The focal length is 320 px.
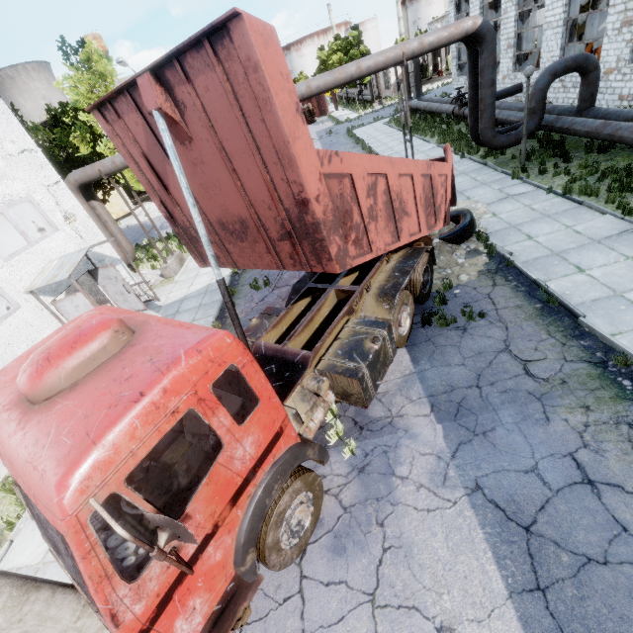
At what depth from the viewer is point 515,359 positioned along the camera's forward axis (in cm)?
609

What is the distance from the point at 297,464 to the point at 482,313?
5.41 m

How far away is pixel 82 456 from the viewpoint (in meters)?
2.19

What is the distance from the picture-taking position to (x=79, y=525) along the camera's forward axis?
6.97ft

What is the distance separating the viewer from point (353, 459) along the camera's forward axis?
18.1 feet

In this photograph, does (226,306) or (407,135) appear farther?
(407,135)

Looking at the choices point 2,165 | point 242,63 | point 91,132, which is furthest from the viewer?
point 91,132

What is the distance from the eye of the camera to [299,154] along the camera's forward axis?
3.29 metres

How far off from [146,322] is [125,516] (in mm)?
1945

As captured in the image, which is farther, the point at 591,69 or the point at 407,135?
the point at 407,135

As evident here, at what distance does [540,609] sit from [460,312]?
526cm

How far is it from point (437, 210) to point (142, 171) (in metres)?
5.98

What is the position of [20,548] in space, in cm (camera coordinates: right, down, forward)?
(-572, 448, 611)

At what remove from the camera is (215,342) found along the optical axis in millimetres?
2918

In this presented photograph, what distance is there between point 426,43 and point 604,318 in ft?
35.2

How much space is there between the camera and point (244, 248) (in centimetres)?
486

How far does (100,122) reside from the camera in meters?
4.38

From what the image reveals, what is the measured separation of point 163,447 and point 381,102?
50.8 m

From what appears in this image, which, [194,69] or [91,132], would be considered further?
[91,132]

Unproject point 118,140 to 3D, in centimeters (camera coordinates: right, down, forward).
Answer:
(-280, -248, 448)

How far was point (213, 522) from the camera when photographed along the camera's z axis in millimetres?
3039

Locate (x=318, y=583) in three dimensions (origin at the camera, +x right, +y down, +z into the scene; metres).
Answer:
(0.03, 3.63, 4.31)

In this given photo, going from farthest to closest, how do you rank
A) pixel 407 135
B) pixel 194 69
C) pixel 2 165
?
pixel 407 135, pixel 2 165, pixel 194 69
